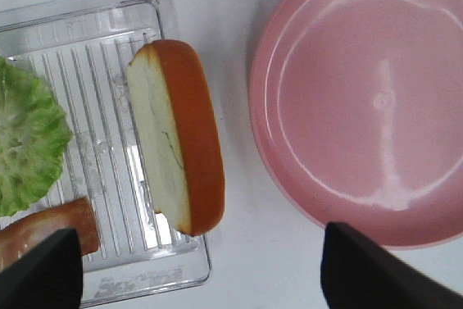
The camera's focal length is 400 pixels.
Suppose a hand presses on the camera-view left side of the lettuce leaf @ column 8, row 133 and shoves it sideways; will the lettuce leaf @ column 8, row 133 go away from the gripper or toward the gripper?
Toward the gripper
If the arm must grab whichever item is horizontally nearer the right edge of the image, which does it take, the lettuce leaf @ column 8, row 133 or the bread slice @ column 166, row 81?
The bread slice
Is the strip of image to the left of the pink plate @ column 356, row 79 narrower than the strip to its right?
No
Viewing this photo on a small screen that starts at the top and scrolls down, which of the lettuce leaf @ column 8, row 133 or the bread slice @ column 166, row 81 comes into view first?
The bread slice
Which half of a mirrored copy of this photo contains the part of the pink plate @ column 356, row 79, left or right?
Left
